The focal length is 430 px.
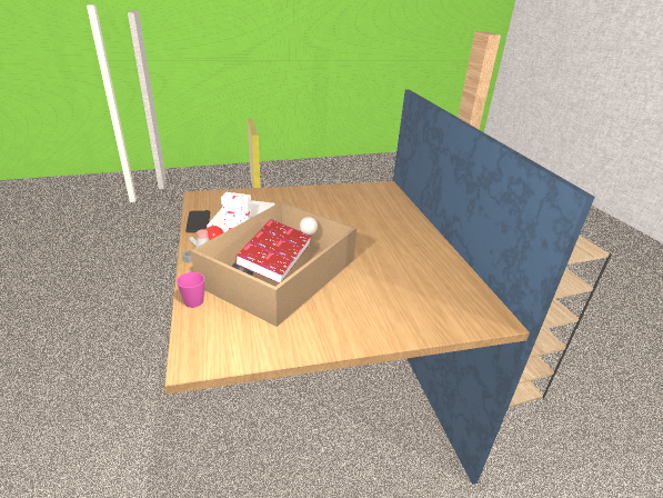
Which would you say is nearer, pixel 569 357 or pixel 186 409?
pixel 186 409

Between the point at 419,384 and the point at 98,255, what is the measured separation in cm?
202.3

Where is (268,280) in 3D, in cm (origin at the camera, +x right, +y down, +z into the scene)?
(-19.0, 9.5, 129.2)

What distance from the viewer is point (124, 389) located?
1793mm

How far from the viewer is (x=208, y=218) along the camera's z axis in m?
1.59

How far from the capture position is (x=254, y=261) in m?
1.21

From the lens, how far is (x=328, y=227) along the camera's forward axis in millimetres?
1406

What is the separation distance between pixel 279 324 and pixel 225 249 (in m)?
0.32

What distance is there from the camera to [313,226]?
135.0cm

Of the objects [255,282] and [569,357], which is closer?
[255,282]

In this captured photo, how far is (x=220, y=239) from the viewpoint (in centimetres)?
126.9

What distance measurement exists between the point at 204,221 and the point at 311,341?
0.71 m

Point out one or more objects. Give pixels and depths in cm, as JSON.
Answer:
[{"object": "phone", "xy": [198, 220], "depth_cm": 157.4}, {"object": "cup", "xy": [191, 294], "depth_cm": 114.1}, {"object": "book", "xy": [273, 250], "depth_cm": 126.7}]

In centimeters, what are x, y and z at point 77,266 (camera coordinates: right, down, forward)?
(-148.2, 10.1, 252.0)

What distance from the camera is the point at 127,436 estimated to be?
1613 mm

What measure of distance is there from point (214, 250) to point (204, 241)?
3.9cm

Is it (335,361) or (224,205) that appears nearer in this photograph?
(335,361)

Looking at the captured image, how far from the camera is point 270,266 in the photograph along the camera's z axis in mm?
1214
